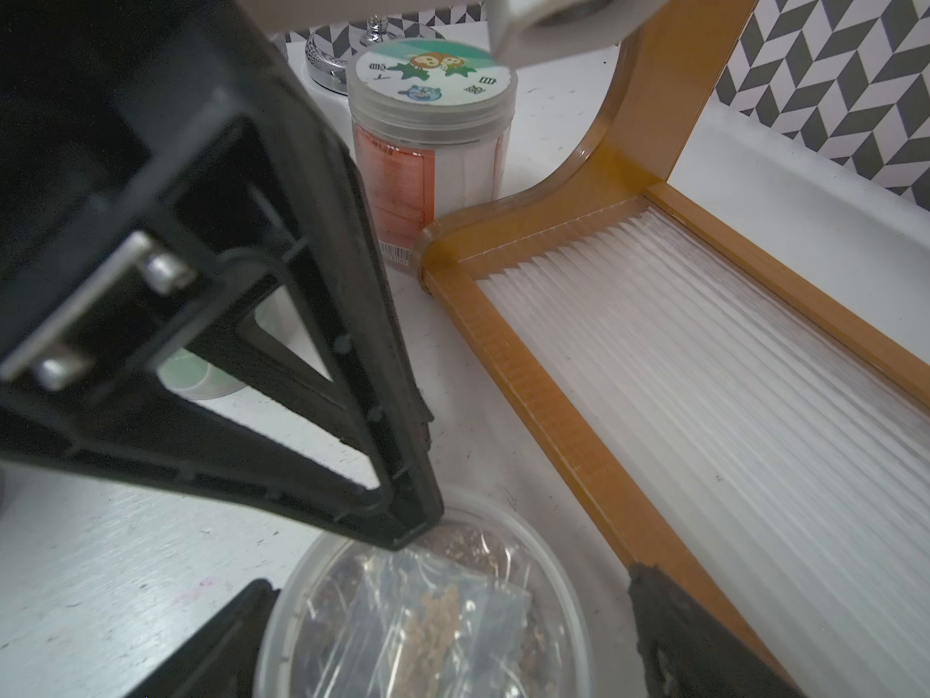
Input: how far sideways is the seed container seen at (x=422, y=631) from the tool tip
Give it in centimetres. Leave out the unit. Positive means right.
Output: -0.5
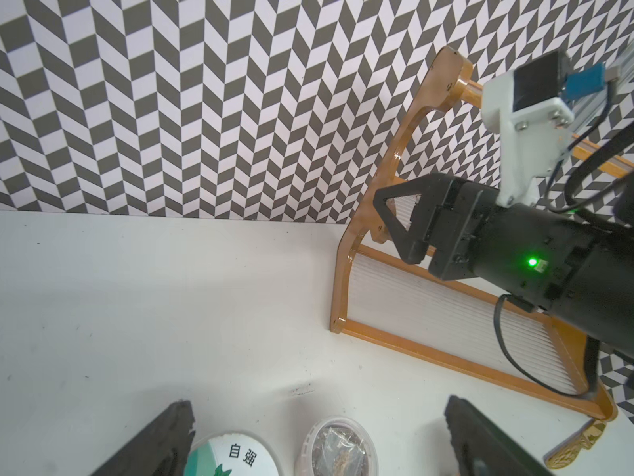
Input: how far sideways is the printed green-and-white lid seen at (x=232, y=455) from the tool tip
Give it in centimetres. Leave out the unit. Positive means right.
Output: -5.1
